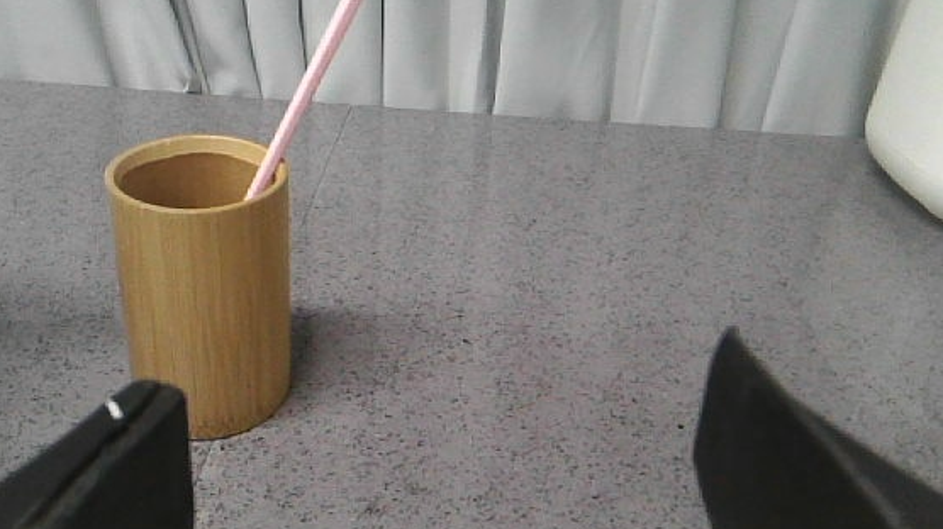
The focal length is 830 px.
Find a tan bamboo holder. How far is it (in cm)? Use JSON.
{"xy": [202, 251], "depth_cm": 36.7}
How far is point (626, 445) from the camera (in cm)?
42.9
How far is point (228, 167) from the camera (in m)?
0.425
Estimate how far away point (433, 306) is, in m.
0.529
